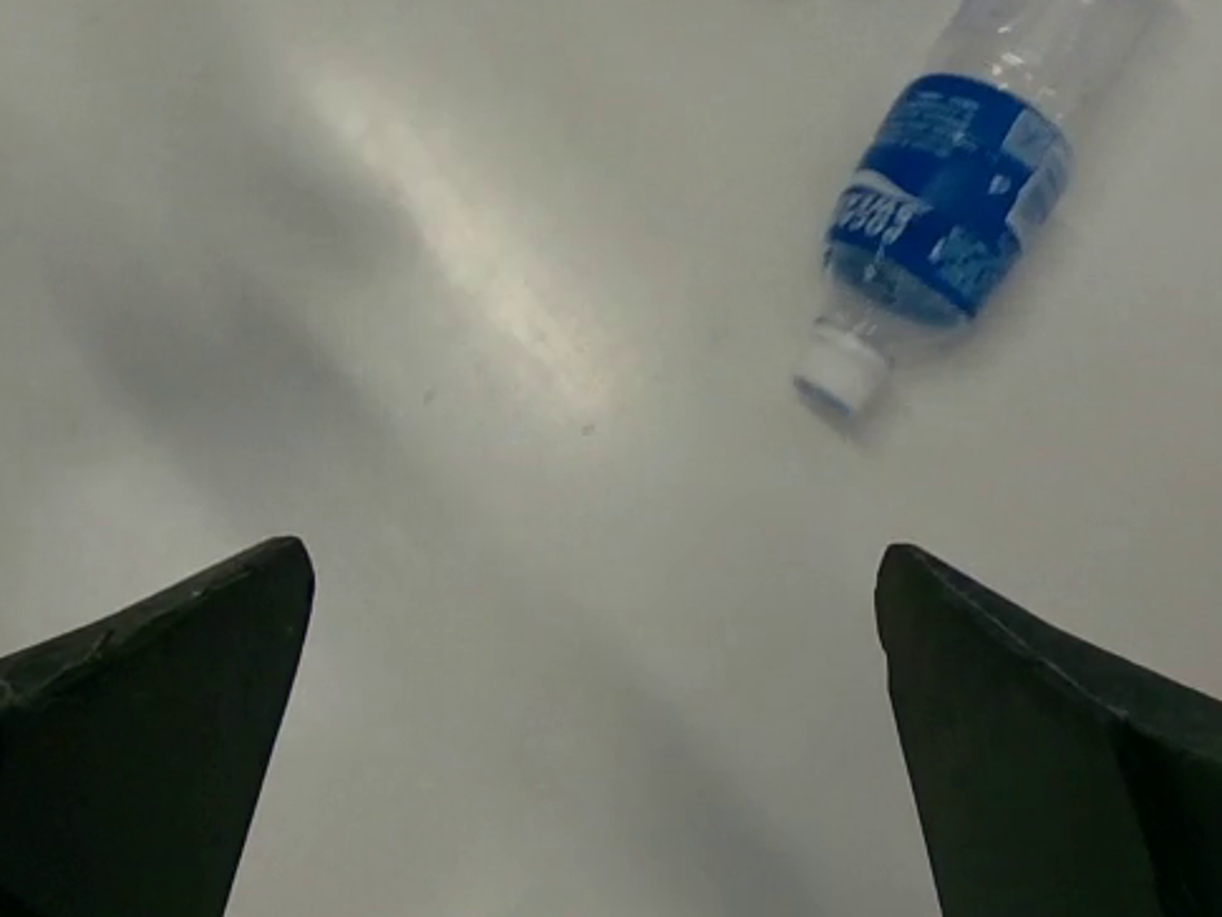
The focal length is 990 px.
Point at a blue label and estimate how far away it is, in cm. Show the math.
Pixel: (966, 170)
Edge pixels: (885, 306), (1009, 95)
Apparent span = sqrt((1009 - 885)**2 + (306 - 95)**2) = 245 px
Real span ~ 7.8 cm
Depth = focal length * real span / apparent span = 990 * 7.8 / 245 = 31.5 cm
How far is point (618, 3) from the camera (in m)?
0.389
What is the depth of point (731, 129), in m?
0.386
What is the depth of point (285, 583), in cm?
14.2
